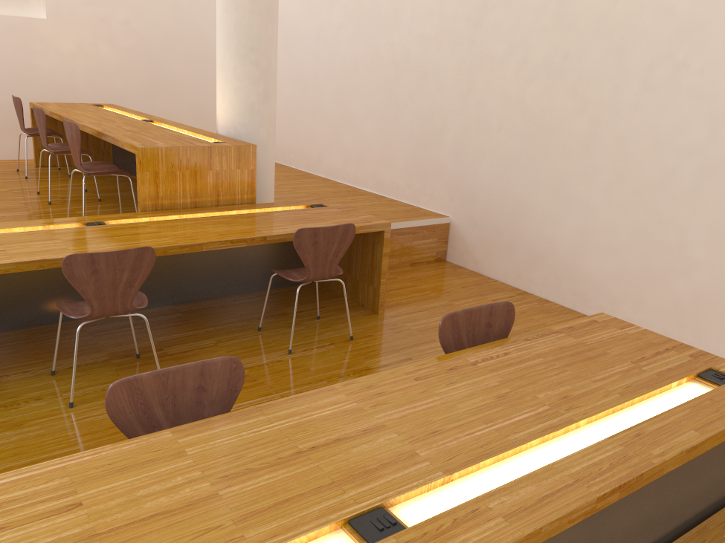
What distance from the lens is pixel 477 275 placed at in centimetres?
516

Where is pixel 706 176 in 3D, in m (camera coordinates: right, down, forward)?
(1.93, -0.54, 3.70)

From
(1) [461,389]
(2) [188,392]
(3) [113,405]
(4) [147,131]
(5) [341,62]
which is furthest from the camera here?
(5) [341,62]

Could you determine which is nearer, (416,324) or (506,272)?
(416,324)

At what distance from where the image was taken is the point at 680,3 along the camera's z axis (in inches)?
145

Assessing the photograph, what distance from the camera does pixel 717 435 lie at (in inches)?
72.3

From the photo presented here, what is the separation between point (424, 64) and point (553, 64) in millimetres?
1320

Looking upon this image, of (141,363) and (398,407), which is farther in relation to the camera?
(141,363)

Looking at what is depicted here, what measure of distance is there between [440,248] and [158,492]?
4221 mm

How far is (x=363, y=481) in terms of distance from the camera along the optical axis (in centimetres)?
151

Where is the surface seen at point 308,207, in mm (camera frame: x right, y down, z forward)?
(-357, -426, 4399)

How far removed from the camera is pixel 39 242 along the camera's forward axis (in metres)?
3.17

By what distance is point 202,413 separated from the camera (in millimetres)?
1872

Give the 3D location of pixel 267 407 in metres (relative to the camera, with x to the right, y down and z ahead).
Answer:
(-0.26, 0.37, 1.81)

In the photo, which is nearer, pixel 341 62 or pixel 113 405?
pixel 113 405

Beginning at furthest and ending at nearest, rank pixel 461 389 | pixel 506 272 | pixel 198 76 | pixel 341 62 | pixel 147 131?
pixel 198 76 → pixel 341 62 → pixel 506 272 → pixel 147 131 → pixel 461 389

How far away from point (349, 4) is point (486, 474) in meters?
5.49

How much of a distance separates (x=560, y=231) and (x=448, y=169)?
1.20 m

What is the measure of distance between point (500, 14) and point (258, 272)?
254 cm

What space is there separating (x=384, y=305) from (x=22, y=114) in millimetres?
3750

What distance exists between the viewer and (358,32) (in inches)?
241

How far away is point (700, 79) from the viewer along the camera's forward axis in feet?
12.0

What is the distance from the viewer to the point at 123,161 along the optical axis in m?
6.49
